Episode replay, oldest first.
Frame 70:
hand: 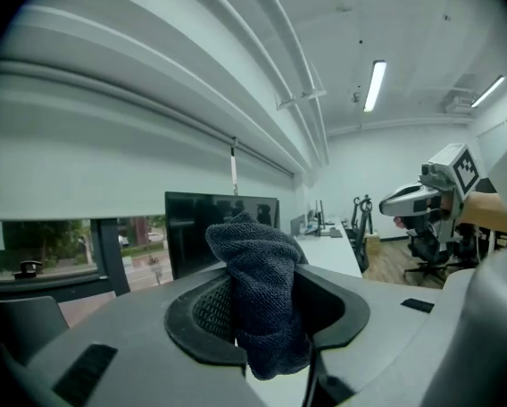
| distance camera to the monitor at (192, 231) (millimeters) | 319 |
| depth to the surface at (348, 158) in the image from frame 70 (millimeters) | 2795 |
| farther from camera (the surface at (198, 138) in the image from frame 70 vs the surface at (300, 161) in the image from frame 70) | surface at (300, 161) in the image from frame 70 |
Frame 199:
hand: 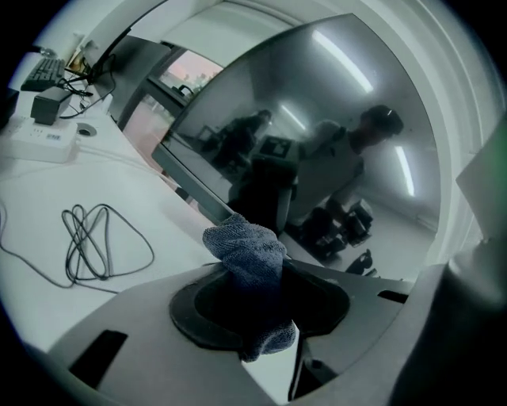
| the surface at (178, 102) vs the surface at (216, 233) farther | surface at (178, 102) |
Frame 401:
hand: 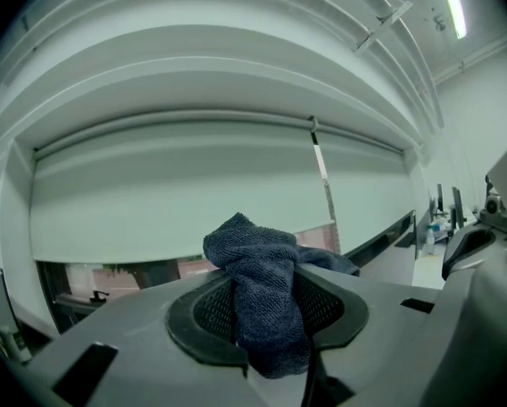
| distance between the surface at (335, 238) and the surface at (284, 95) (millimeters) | 782 |
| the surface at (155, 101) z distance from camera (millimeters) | 417 |
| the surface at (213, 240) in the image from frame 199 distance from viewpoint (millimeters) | 93 |
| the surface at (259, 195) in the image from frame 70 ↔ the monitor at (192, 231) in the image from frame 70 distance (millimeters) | 1183 |
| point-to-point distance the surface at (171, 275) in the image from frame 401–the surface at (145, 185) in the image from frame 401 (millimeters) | 365 |
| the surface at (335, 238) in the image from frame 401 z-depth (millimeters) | 670 |
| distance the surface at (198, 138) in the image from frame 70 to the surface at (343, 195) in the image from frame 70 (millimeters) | 3311 |
